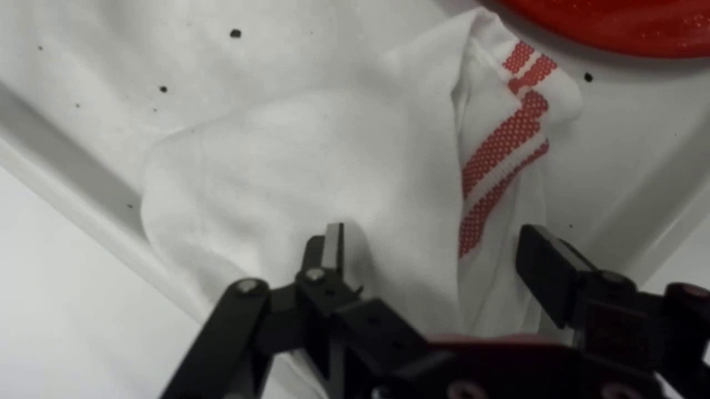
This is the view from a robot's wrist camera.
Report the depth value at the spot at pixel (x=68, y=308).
Roughly 7.5 in
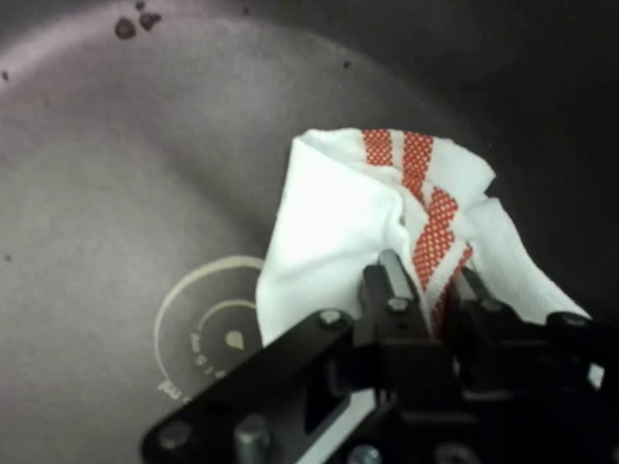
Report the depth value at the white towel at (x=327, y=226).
Roughly 6.3 in
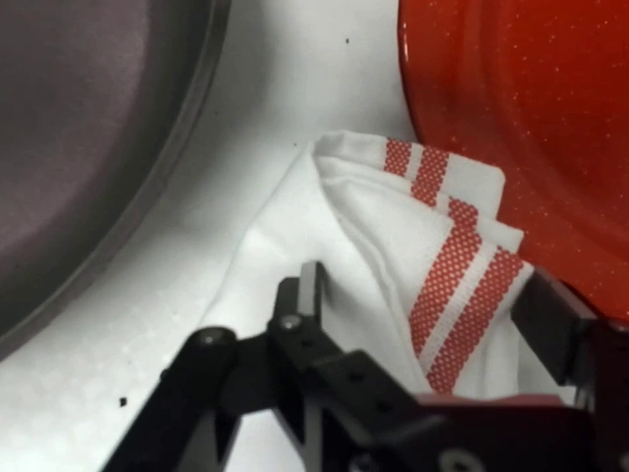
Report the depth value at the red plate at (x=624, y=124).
Roughly 7.7 in
